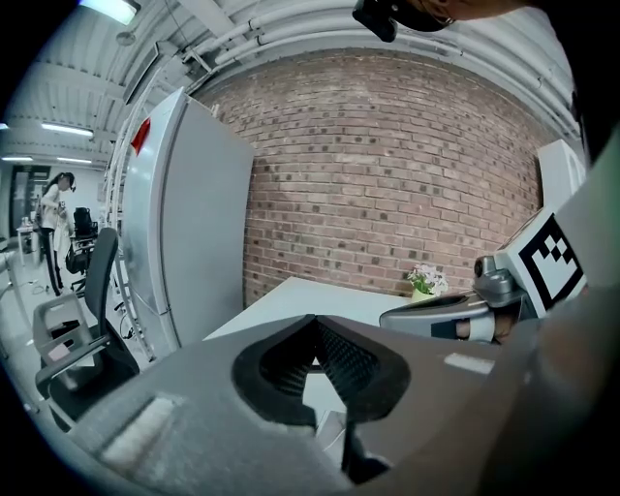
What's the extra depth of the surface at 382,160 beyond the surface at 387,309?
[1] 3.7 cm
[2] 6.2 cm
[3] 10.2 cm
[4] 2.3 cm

3

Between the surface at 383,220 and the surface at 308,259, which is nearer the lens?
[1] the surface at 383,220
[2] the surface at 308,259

1

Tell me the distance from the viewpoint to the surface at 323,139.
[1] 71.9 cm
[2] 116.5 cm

1

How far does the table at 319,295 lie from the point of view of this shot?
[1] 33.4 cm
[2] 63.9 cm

2

